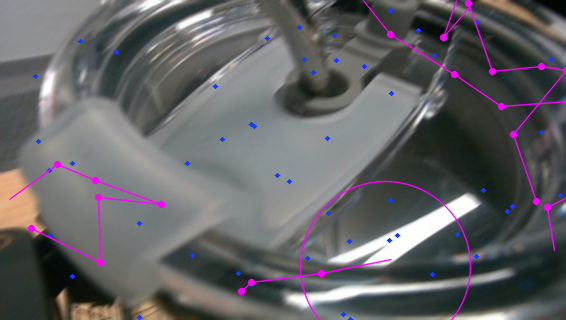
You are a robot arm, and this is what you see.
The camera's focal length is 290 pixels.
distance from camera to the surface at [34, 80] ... 4.3 feet
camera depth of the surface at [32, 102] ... 4.0 feet
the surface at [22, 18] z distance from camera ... 4.0 feet
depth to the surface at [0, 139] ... 3.5 feet
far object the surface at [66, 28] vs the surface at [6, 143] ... the surface at [66, 28]
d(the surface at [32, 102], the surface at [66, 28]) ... 1.2 feet
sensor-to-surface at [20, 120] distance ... 3.8 feet
